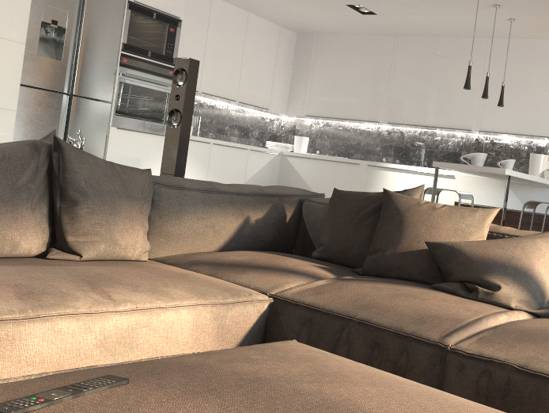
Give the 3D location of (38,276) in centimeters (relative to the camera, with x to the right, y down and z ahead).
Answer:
(-61, 18, 197)

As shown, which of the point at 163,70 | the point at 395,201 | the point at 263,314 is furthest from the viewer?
the point at 163,70

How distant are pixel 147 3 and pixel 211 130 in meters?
2.06

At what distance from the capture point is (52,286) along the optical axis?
74.9 inches

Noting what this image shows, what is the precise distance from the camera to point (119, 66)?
6.34m

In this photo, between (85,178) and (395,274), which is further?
(395,274)

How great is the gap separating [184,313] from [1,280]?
463mm

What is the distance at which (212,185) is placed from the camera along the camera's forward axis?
10.1 feet

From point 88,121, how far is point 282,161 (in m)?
2.76

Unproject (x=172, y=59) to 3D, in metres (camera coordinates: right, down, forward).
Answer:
(-0.96, -1.40, 6.81)

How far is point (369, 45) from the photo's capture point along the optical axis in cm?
812

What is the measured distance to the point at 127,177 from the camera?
2.52 m

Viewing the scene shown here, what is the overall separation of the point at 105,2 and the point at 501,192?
4058 mm

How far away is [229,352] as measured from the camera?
4.87ft

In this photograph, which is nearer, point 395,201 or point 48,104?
point 395,201

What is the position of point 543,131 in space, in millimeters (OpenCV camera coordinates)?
(2770, -767, 6876)

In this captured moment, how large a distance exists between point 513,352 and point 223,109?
6910 millimetres

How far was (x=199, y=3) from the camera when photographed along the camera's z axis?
7341 mm

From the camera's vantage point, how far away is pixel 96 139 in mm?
6258

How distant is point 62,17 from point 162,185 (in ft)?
11.5

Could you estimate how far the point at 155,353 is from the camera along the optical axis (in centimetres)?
196

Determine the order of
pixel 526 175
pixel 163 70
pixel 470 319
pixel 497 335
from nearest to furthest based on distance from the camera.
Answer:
1. pixel 497 335
2. pixel 470 319
3. pixel 526 175
4. pixel 163 70
